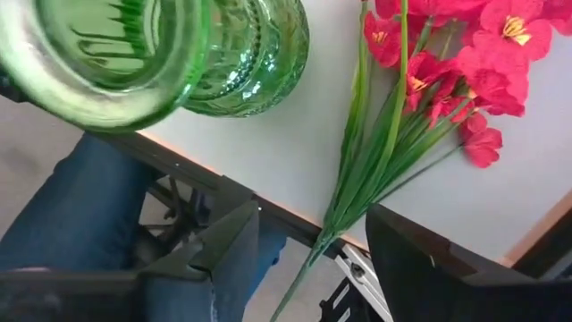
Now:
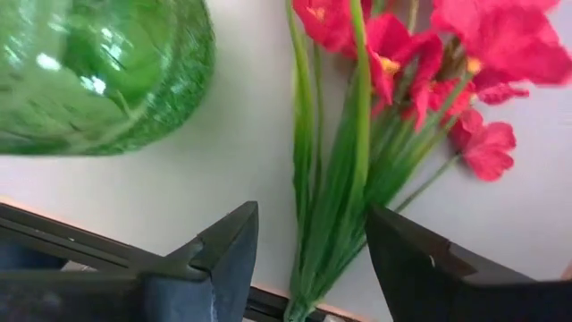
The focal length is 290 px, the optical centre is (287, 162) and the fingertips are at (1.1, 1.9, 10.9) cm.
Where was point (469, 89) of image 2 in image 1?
[470, 106]
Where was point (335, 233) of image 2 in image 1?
[363, 187]
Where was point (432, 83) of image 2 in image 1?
[447, 97]
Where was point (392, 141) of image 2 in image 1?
[415, 130]
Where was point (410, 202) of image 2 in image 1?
[420, 174]
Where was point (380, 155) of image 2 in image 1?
[405, 138]
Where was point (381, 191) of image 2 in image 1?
[399, 165]
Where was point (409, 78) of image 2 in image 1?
[433, 92]
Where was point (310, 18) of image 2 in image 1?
[373, 40]
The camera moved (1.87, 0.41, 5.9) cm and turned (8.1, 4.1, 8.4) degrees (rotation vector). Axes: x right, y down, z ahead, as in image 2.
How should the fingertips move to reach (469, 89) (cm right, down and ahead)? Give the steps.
Match in image 1: (470, 106)
Lens distortion: small
With the camera's turn undone = (470, 106) rotated by (-8.1, -4.1, -8.4) degrees = (432, 126)
Disparity in x = 432 − 469 = -37 px
Pixels from centre = 432 − 287 = 145 px
Depth = (focal length × move right − pixels from centre × move ahead) / disparity = (290 × 1.87 − 145 × 5.9) / (-37) = (542.3 − 855.5) / (-37) = -313.2 / (-37) = 8.5 cm
Right of the camera = (x − centre x) × depth / focal length = (469 − 287) × 8.5 / 290 = 5.3 cm
Down from the camera = (y − centre y) × depth / focal length = (89 − 162) × 8.5 / 290 = -2.1 cm
Offset = (right, down, depth) − fingertips = (5.3, -2.1, 8.5) − (1.1, 1.9, 10.9) = (4.2, -4.0, -2.4) cm
Between the fingers? no
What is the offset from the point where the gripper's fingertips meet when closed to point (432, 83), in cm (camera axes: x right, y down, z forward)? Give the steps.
Match in image 1: (447, 97)
Lens distortion: small
With the camera's turn undone = (447, 97) rotated by (-8.1, -4.1, -8.4) degrees = (410, 121)
Disparity in y = 121 − 83 = 38 px
Pixels from centre = 121 − 162 = -41 px
Depth = (focal length × move down − pixels from centre × move ahead) / disparity = (290 × 0.41 − (-41) × 5.9) / 38 = (118.9 − (-241.9)) / 38 = 360.8 / 38 = 9.5 cm
Right of the camera = (x − centre x) × depth / focal length = (432 − 287) × 9.5 / 290 = 4.8 cm
Down from the camera = (y − centre y) × depth / focal length = (83 − 162) × 9.5 / 290 = -2.6 cm
Offset = (right, down, depth) − fingertips = (4.8, -2.6, 9.5) − (1.1, 1.9, 10.9) = (3.7, -4.5, -1.4) cm
Between the fingers? no
